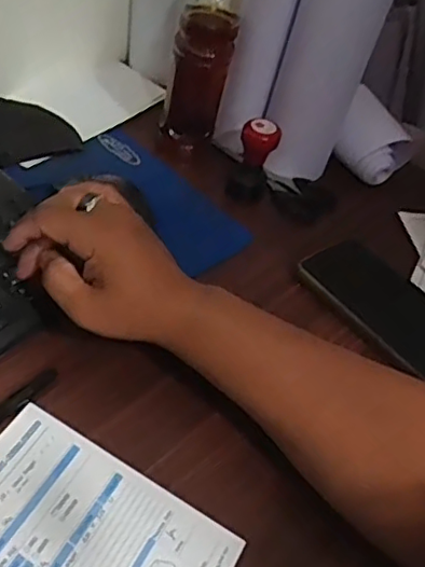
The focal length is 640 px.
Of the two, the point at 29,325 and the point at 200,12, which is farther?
the point at 200,12

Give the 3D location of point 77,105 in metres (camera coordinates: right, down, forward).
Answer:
(-0.145, -0.191, 0.667)

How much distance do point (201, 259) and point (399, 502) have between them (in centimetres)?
29.6

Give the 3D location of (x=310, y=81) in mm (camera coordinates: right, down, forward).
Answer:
(89, -191, 621)

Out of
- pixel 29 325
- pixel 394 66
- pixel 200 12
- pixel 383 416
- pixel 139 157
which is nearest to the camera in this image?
pixel 383 416

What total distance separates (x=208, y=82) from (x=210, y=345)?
0.971 ft

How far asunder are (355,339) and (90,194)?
0.789ft

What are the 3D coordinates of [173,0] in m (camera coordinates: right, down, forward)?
(-0.042, -0.293, 0.657)

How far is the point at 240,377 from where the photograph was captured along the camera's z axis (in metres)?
0.423

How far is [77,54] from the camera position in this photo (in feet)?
2.293

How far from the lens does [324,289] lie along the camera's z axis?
21.60 inches

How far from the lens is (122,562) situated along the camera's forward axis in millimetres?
373

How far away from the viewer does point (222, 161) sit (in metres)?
0.645

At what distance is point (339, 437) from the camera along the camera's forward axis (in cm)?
39.9

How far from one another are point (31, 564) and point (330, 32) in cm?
49.1

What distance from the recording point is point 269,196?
0.634m

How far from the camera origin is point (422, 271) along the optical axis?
0.603 metres

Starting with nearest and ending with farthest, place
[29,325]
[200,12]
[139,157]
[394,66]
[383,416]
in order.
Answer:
[383,416] < [29,325] < [200,12] < [139,157] < [394,66]

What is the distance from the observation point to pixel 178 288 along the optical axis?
43.4 centimetres

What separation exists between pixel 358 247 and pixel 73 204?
0.275m

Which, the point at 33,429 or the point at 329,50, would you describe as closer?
the point at 33,429
